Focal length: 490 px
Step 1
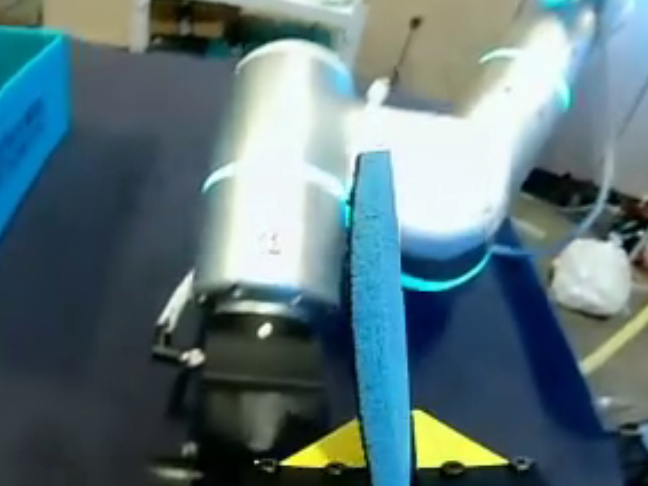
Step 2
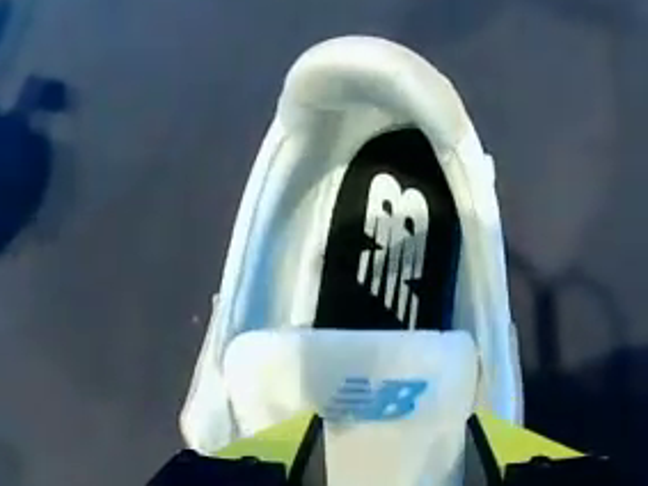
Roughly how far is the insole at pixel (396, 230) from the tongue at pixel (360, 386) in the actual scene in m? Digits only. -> 0.08
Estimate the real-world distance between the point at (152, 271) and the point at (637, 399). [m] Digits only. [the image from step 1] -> 1.69
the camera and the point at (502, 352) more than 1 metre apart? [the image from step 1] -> no
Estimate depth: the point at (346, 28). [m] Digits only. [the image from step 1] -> 1.49
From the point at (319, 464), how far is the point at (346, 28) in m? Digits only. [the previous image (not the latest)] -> 1.59
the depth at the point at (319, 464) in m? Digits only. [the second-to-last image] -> 0.09
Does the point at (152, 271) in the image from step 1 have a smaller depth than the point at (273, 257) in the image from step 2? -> no
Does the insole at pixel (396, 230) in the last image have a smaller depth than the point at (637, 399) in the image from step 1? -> yes
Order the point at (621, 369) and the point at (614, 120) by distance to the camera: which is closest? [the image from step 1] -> point at (621, 369)
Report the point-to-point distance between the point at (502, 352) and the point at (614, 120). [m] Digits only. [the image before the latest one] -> 2.19
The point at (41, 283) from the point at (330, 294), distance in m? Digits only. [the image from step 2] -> 0.21
